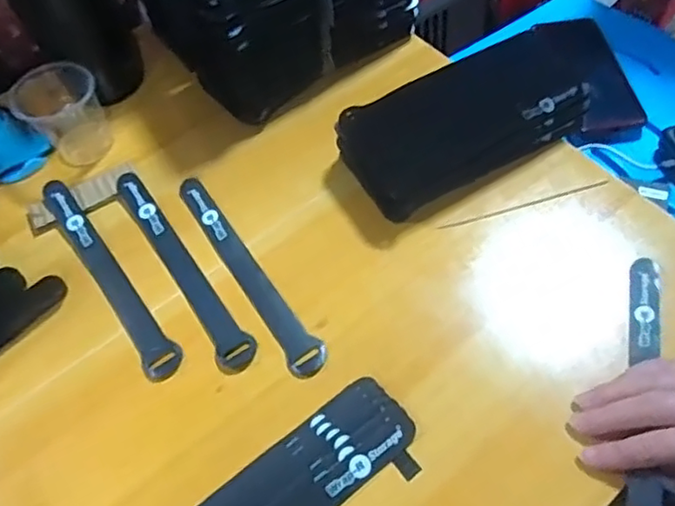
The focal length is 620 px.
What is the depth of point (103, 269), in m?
0.45
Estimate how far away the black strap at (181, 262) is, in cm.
45.6
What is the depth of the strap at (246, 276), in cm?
45.6
